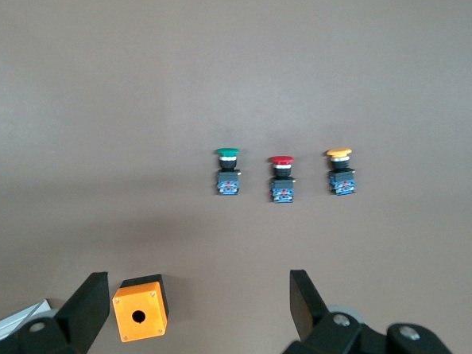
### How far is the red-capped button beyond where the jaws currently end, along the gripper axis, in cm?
36.0cm

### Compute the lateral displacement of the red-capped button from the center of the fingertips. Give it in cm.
11.6cm right

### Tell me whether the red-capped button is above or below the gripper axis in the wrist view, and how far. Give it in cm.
2.6cm up

